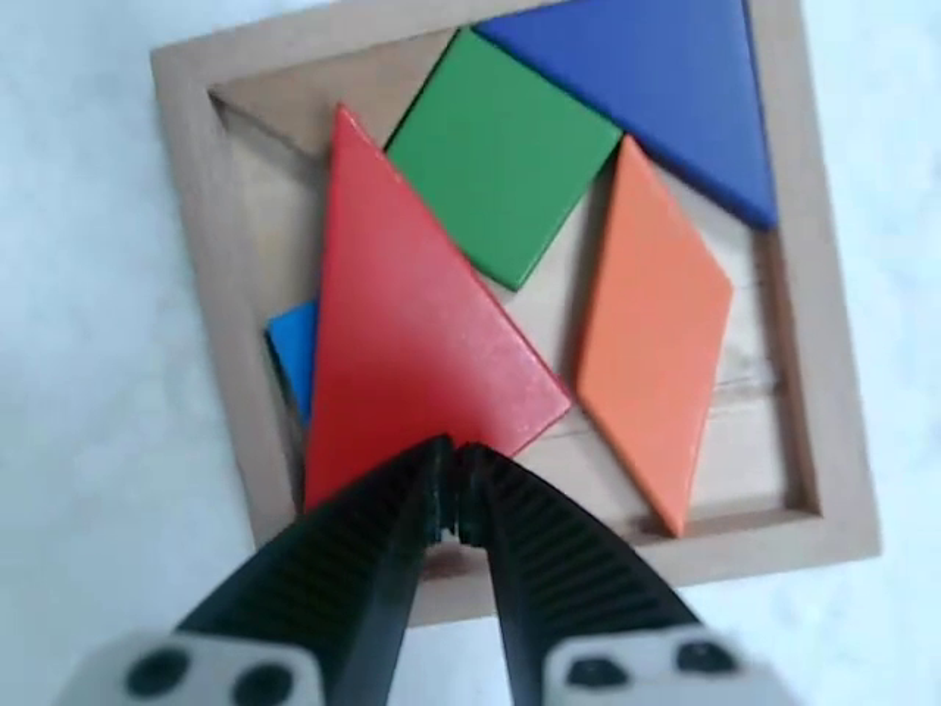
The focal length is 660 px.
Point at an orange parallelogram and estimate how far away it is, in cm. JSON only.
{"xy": [655, 331], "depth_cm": 12.9}
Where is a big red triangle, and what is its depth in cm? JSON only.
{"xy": [405, 346], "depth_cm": 13.0}
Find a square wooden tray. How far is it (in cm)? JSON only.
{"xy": [184, 206], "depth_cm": 13.6}
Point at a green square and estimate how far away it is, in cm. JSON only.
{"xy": [500, 147], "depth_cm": 12.7}
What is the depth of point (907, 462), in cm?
13.7
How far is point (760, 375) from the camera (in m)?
0.138
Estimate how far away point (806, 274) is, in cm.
13.0
